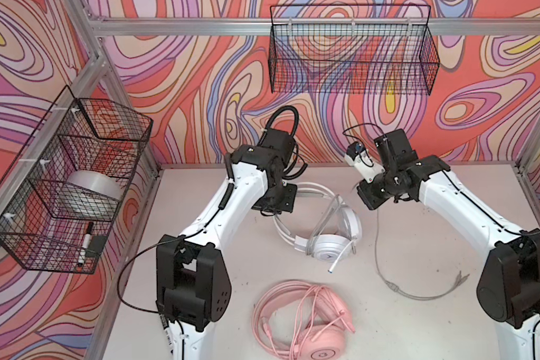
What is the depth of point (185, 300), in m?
0.554
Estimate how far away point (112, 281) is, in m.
1.023
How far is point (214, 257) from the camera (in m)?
0.529
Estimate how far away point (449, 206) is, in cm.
64.0
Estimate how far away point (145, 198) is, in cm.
121.2
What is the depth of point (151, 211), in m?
1.126
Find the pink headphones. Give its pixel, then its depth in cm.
(330, 322), 77.3 cm
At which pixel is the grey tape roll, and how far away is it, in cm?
(84, 193), 71.4 cm
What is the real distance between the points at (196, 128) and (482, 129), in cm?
87.9
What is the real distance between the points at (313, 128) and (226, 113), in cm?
26.2
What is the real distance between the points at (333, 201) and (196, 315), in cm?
44.9
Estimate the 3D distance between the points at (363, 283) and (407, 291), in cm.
10.9
